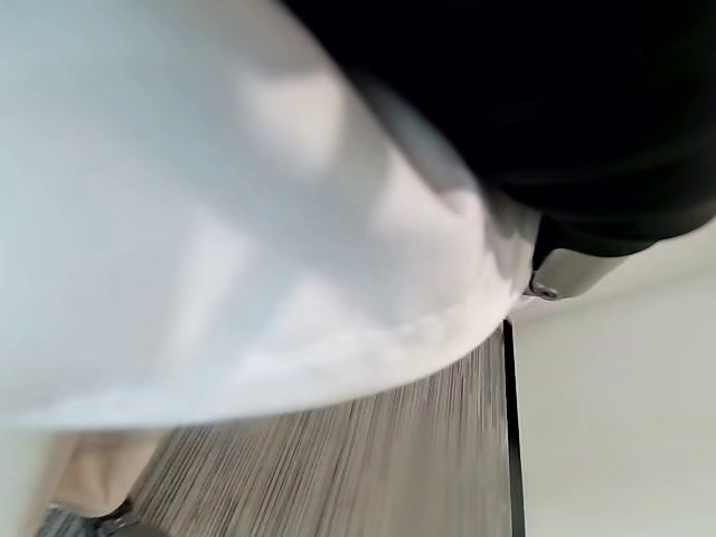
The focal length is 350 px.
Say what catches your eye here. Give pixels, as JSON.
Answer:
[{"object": "white cloth", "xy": [245, 225]}]

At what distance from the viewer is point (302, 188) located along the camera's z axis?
6.8 centimetres

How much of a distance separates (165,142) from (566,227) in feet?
0.299

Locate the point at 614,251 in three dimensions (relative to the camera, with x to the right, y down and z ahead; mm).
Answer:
(64, -10, 91)

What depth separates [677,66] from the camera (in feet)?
0.160

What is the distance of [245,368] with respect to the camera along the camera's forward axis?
0.263ft

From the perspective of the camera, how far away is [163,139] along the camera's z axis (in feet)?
0.210

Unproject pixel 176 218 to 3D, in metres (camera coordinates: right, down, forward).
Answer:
(-0.037, -0.014, 0.068)

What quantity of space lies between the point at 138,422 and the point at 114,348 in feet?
0.059

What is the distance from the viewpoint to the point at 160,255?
0.069 m

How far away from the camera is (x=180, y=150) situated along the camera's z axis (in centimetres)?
6.5

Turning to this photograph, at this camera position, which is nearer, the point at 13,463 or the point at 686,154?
the point at 686,154

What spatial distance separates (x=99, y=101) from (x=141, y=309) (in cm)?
3.8

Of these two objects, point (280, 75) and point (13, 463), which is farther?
point (13, 463)

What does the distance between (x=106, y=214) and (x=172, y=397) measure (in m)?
0.041

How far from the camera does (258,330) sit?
0.077 m

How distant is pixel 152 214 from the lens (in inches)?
2.64
